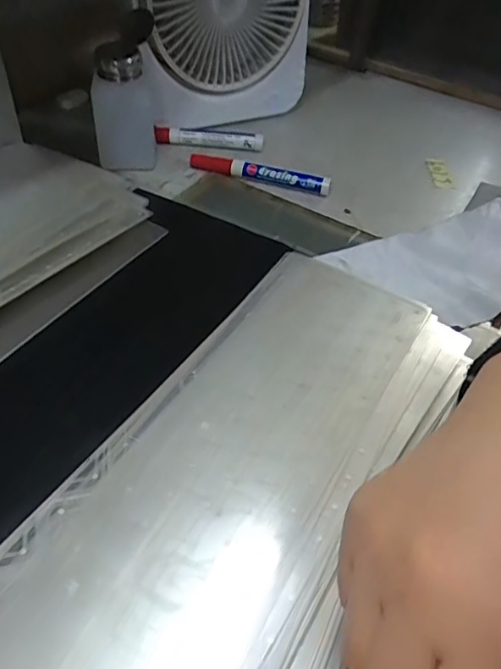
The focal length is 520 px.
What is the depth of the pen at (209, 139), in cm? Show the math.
Edge pixels: (154, 134), (263, 143)
Actual size across the view ≈ 11.4 cm
Size in the image = √((263 − 154)² + (143 − 134)²) = 109 px
Distance = focal length × actual size ÷ size in the image = 520 × 11.4 ÷ 109 = 54.4 cm
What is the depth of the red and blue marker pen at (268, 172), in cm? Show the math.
Edge pixels: (190, 158), (329, 188)
Actual size across the view ≈ 13.9 cm
Size in the image = √((329 − 190)² + (188 − 158)²) = 142 px
Distance = focal length × actual size ÷ size in the image = 520 × 13.9 ÷ 142 = 50.9 cm
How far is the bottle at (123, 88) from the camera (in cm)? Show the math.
Edge pixels: (131, 10), (134, 170)
Actual size across the view ≈ 14.9 cm
Size in the image = √((134 − 131)² + (170 − 10)²) = 160 px
Distance = focal length × actual size ÷ size in the image = 520 × 14.9 ÷ 160 = 48.4 cm
